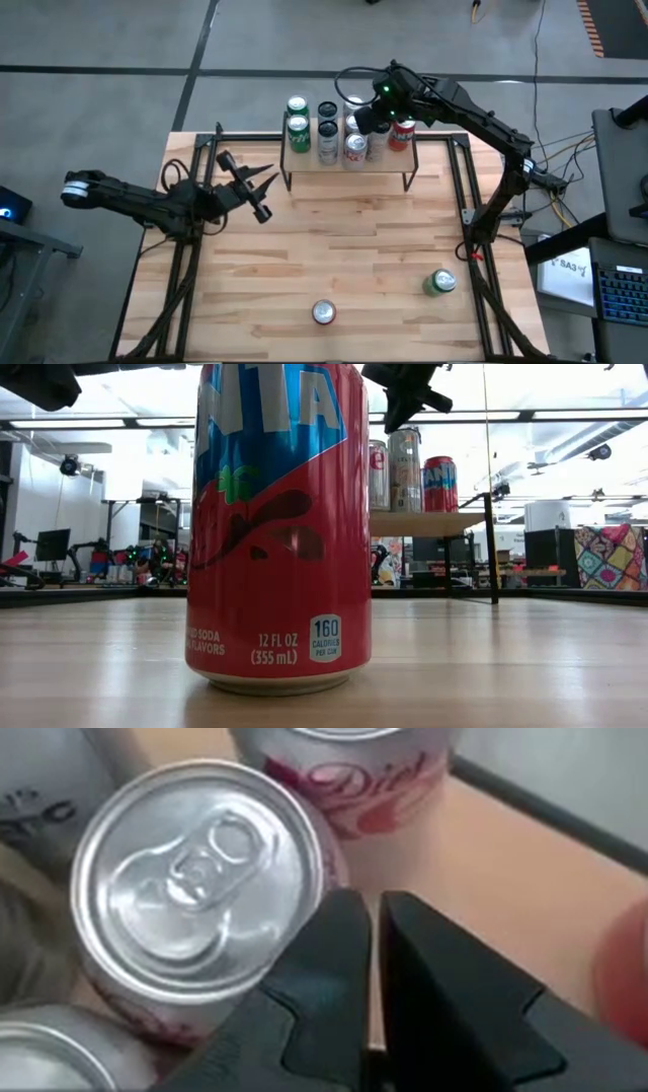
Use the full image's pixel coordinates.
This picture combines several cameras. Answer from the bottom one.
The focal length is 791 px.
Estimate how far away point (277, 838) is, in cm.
17.3
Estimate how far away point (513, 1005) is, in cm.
7.1
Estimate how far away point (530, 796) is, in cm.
134.7
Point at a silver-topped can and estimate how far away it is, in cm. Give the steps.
Location: (202, 882)
Endpoints: (101, 993), (271, 781)
Apparent span = √((271 - 101)² + (993 - 781)²) = 272 px
Actual span ≈ 5.8 cm
Distance = focal length × actual span / apparent span = 791 × 5.8 / 272 = 16.9 cm
